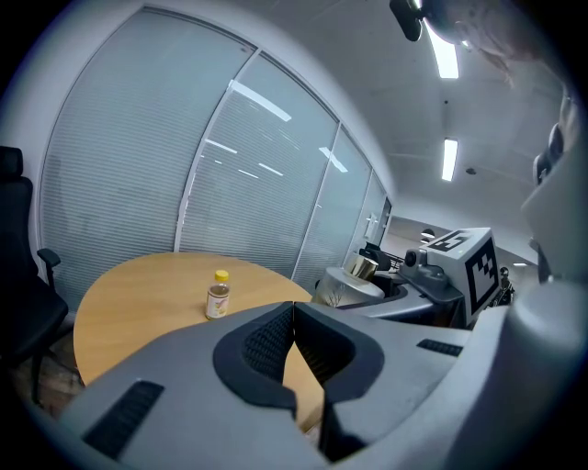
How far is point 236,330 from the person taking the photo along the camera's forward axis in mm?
63

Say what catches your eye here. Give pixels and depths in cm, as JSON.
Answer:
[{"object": "container", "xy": [356, 278], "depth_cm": 12.5}]

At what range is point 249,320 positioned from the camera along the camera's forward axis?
0.074 metres

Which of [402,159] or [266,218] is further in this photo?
[402,159]

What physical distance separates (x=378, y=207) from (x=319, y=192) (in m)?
1.954

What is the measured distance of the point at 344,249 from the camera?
2092 millimetres

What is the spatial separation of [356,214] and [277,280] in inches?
68.23

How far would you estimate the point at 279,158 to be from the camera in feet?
3.356

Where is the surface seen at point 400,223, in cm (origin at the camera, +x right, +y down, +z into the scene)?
(314.8, -35.2, 351.4)

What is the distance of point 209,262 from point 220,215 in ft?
1.068

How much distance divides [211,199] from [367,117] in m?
2.443

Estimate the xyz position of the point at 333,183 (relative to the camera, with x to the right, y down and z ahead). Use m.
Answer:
(0.462, -0.601, 1.501)

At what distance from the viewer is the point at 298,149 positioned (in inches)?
43.15

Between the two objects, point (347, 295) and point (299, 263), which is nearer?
point (347, 295)

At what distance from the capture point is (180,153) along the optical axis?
61.1 cm

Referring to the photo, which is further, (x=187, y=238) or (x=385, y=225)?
(x=385, y=225)

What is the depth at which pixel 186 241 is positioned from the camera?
783mm

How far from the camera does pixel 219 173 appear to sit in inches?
31.29
